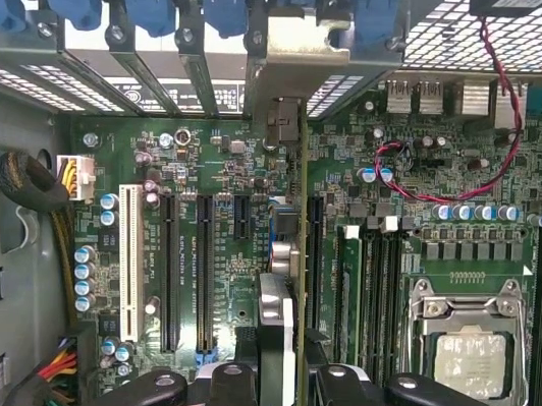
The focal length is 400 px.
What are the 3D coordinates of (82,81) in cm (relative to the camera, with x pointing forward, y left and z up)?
(15.0, 7.2, 4.6)

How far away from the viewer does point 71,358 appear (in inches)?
7.87

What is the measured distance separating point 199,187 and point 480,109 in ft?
0.51

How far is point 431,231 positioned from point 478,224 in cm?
2.9

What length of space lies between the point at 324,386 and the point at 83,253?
0.17 m

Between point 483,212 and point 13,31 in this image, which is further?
point 483,212

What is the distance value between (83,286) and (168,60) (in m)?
0.14

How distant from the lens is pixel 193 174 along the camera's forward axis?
227 millimetres

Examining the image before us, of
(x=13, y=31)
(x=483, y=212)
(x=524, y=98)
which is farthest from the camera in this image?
(x=483, y=212)

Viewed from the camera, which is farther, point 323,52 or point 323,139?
point 323,139

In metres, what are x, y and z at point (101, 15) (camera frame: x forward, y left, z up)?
(0.112, 0.048, 0.053)

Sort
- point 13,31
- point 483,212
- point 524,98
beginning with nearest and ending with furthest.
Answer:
1. point 13,31
2. point 524,98
3. point 483,212

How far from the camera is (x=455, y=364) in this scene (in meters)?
0.24

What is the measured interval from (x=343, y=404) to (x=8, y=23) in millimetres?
131

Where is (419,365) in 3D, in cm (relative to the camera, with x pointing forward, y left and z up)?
(23.8, -8.8, -9.7)

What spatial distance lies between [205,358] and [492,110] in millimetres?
205

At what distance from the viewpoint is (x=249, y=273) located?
0.23 meters

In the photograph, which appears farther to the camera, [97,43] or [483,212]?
[483,212]

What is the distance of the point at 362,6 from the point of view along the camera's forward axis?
0.358 ft

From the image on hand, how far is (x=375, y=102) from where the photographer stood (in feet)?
0.74

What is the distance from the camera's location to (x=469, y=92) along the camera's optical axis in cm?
20.9

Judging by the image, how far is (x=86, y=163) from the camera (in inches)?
8.15

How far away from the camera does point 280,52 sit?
0.394 feet
